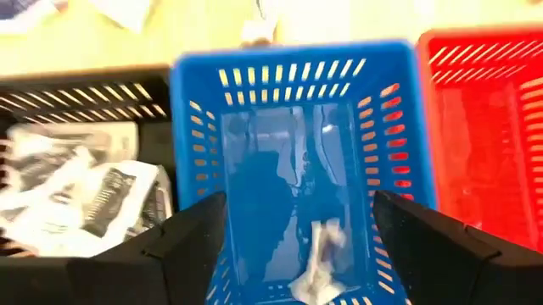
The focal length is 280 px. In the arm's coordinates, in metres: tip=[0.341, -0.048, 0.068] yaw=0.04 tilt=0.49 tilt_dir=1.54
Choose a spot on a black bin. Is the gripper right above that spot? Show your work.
Black bin: pixel (85, 93)
Going straight down, the gripper lands at: (285, 197)
Gap right in the image ≈ -0.100 m
Gap up in the image ≈ 0.049 m
Image right, in the arm's axes = (cos(yaw), sin(yaw)) = (cos(0.04), sin(0.04)) = (0.999, 0.040)
Image up, in the arm's axes = (-sin(yaw), cos(yaw)) = (-0.040, 0.999)
Move = gap right · image right + gap up · image up = -0.100 · (0.999, 0.040) + 0.049 · (-0.040, 0.999) = (-0.102, 0.045) m
Goal = tip + move = (0.341, -0.048) + (-0.102, 0.045) = (0.239, -0.003) m
Length of the move = √((-0.102)² + 0.045²) = 0.111 m
Lined up (within 0.02 m)? 0.111 ≥ 0.02, so no
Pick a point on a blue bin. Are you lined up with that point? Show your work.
Blue bin: pixel (195, 127)
Going straight down, the gripper lands at: (285, 197)
Gap right in the image ≈ -0.047 m
Gap up in the image ≈ 0.033 m
Image right, in the arm's axes = (cos(yaw), sin(yaw)) = (cos(0.04), sin(0.04)) = (0.999, 0.040)
Image up, in the arm's axes = (-sin(yaw), cos(yaw)) = (-0.040, 0.999)
Move = gap right · image right + gap up · image up = -0.047 · (0.999, 0.040) + 0.033 · (-0.040, 0.999) = (-0.048, 0.031) m
Goal = tip + move = (0.341, -0.048) + (-0.048, 0.031) = (0.293, -0.017) m
Length of the move = √((-0.048)² + 0.031²) = 0.057 m
Lined up (within 0.02 m)? 0.057 ≥ 0.02, so no
